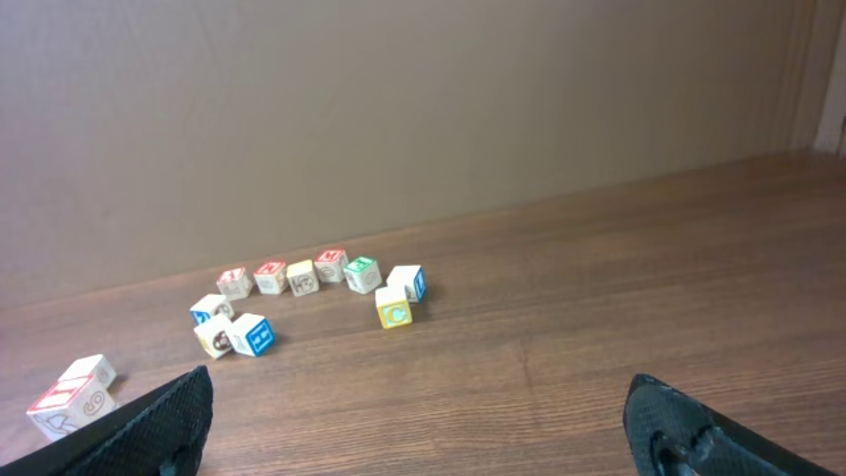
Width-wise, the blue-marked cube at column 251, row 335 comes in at forty-three millimetres.
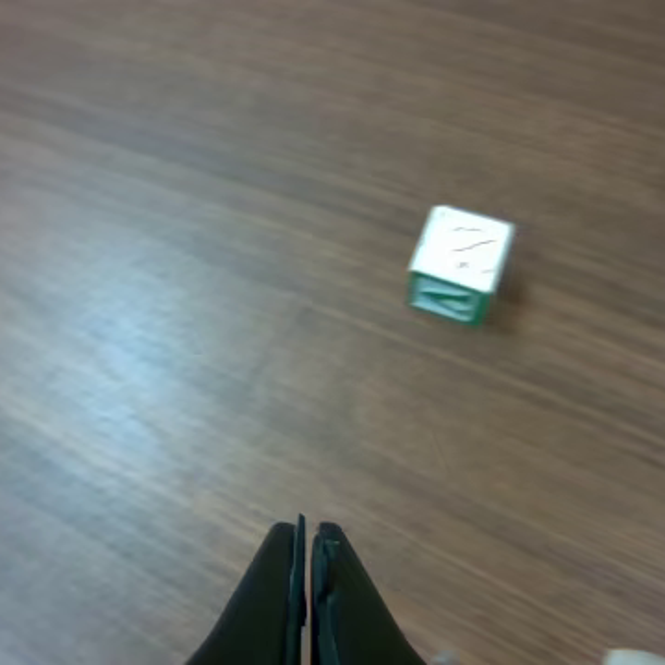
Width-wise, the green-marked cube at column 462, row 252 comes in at thirty-one millimetres.
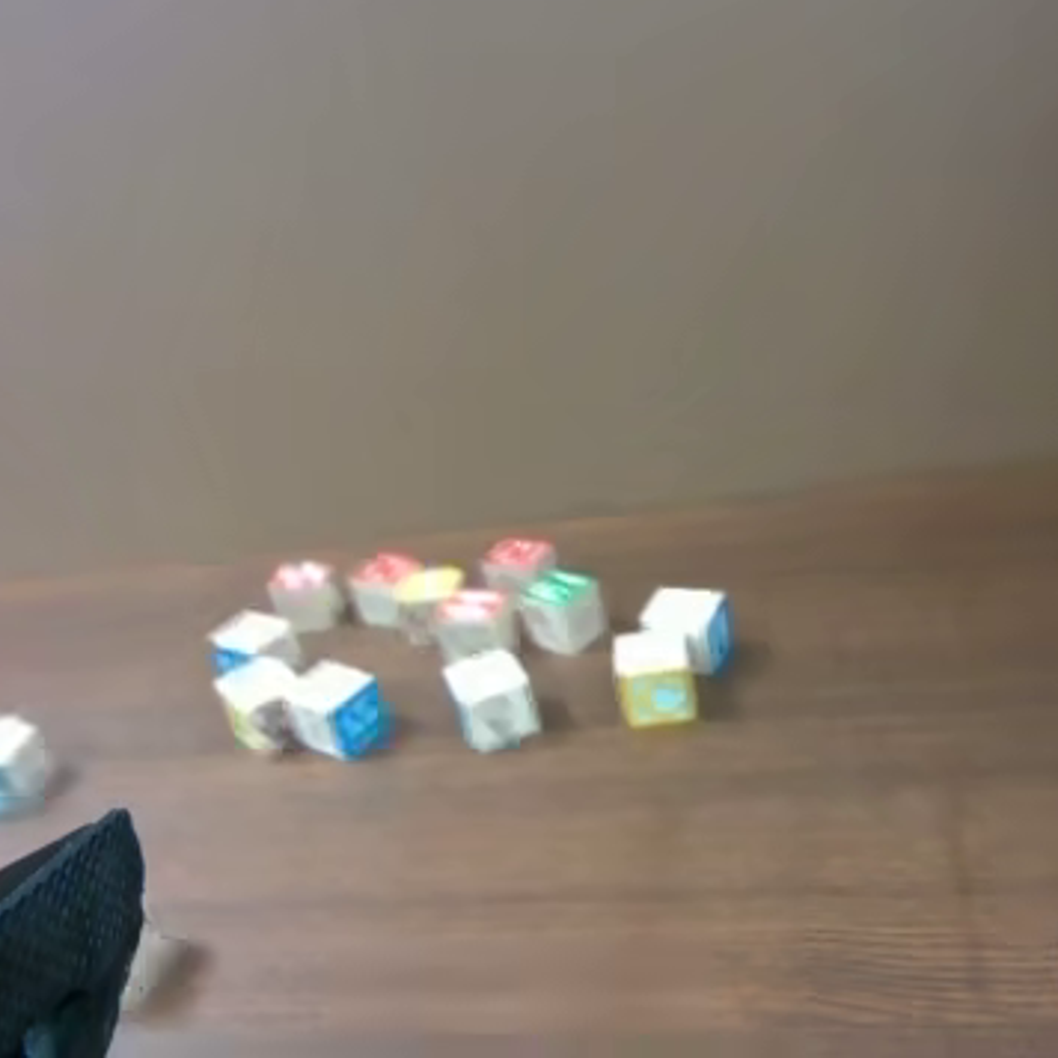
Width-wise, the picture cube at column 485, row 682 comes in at thirty-two millimetres.
